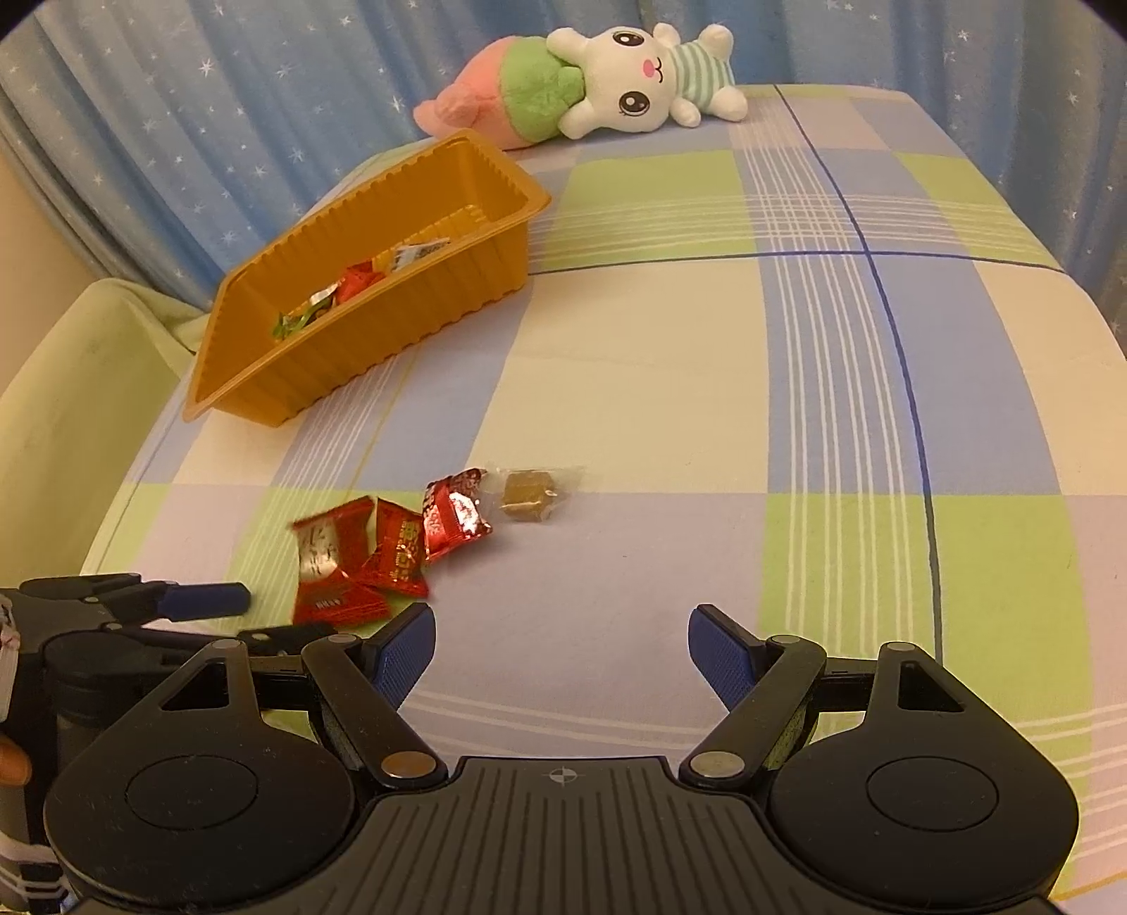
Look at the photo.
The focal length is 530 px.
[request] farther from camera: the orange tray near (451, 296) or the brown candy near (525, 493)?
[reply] The orange tray
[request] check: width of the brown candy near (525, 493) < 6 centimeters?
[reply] Yes
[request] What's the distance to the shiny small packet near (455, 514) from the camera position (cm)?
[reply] 23.4 centimeters
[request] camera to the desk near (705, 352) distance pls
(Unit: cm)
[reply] 26.3 centimeters
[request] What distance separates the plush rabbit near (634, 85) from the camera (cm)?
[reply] 39.0 centimeters
